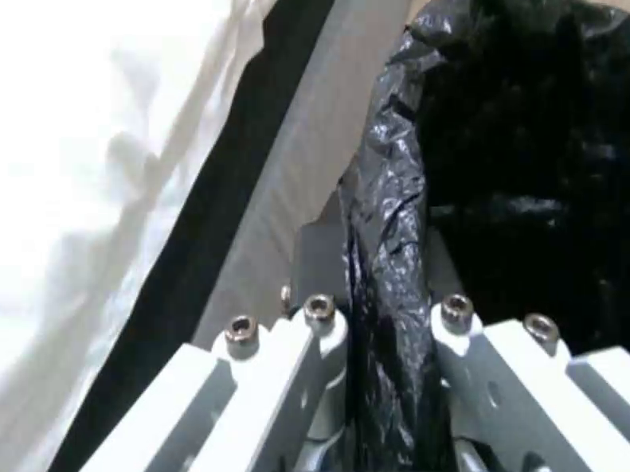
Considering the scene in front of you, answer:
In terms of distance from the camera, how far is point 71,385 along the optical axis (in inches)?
10.86

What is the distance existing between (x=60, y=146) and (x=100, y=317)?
99 millimetres

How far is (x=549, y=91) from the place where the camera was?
156 mm

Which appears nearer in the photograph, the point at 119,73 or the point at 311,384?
the point at 311,384

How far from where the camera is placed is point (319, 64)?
0.606 meters

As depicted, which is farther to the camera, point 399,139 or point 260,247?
point 260,247

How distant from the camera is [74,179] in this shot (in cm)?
25.2

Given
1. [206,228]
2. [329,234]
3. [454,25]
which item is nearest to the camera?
[329,234]

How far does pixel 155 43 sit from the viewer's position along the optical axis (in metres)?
0.304

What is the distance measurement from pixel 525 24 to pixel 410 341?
11.1 centimetres

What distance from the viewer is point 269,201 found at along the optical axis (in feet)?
1.659

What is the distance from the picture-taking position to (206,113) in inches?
14.51

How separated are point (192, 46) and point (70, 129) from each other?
4.84 inches

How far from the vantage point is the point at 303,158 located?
57.0 cm

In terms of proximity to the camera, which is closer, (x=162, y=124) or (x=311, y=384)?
(x=311, y=384)

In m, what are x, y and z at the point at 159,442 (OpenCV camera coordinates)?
(-0.026, 0.027, 0.068)

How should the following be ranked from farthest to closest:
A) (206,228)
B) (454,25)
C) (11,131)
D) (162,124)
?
1. (206,228)
2. (162,124)
3. (11,131)
4. (454,25)

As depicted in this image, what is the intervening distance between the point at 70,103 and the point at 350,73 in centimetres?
51.2

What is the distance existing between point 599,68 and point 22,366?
0.318 metres

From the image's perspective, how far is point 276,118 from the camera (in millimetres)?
530

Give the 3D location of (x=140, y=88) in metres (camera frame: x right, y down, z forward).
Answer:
(-0.132, -0.084, 0.296)

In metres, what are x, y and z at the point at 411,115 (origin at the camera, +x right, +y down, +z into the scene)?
(0.032, -0.030, 0.128)

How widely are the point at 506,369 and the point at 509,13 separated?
0.114 meters
